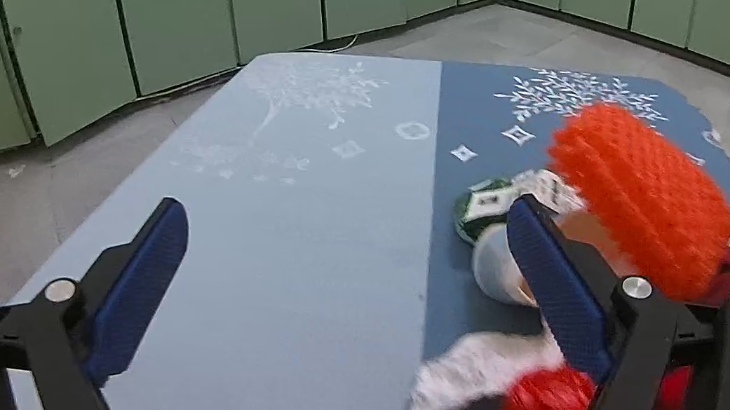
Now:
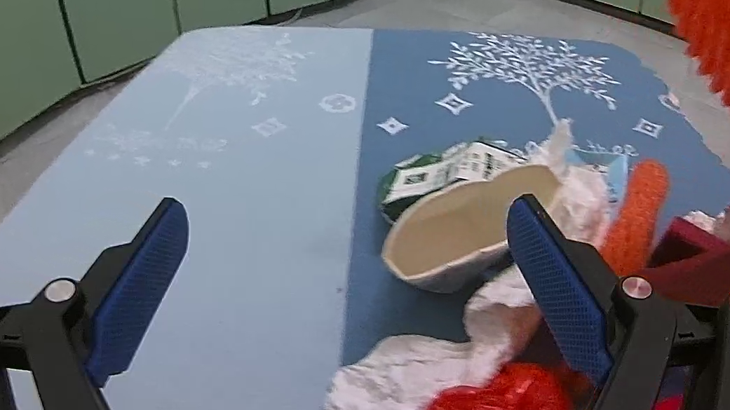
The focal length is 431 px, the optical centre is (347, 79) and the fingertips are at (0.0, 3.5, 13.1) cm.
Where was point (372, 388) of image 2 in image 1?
[454, 378]
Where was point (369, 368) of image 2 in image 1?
[451, 361]
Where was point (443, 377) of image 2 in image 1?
[521, 365]
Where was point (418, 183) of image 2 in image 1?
[491, 204]
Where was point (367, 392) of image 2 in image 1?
[450, 381]
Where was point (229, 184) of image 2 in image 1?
[310, 200]
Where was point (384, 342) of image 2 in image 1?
[463, 339]
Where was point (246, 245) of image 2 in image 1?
[331, 255]
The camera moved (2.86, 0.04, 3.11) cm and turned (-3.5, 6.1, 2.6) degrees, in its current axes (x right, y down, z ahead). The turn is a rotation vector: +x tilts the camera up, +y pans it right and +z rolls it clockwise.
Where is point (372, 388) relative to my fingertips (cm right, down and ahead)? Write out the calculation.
Same point in image 1: (454, 378)
Lens distortion: large, but it has little effect on this depth
Without the rotation = (454, 378) rotated by (3.5, -6.1, -2.6) degrees = (415, 331)
Disparity in y = 331 - 388 = -57 px
Pixels from centre = 331 - 79 = 252 px
Depth = (focal length * move down - pixels from centre * move ahead) / disparity = (431 * 0.04 - 252 * 3.11) / (-57) = (17.24 - 783.72) / (-57) = -766.48 / (-57) = 13.4 cm
Right of the camera: about 0.9 cm
Down from the camera: about 11.9 cm
Offset = (right, down, depth) - fingertips = (0.9, 11.9, 13.4) - (0.0, 3.5, 13.1) = (0.9, 8.4, 0.3) cm
Would closing now pinch that exact spot? no
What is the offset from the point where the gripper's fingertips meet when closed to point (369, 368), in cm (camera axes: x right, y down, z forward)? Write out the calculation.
Same point in image 1: (451, 361)
Lens distortion: too large to triangulate
Estimated depth: about 15.5 cm
Right of the camera: about 0.9 cm
Down from the camera: about 12.4 cm
Offset = (right, down, depth) - fingertips = (0.9, 12.4, 15.5) - (0.0, 3.5, 13.1) = (0.9, 8.9, 2.4) cm
Would closing now pinch that exact spot? no
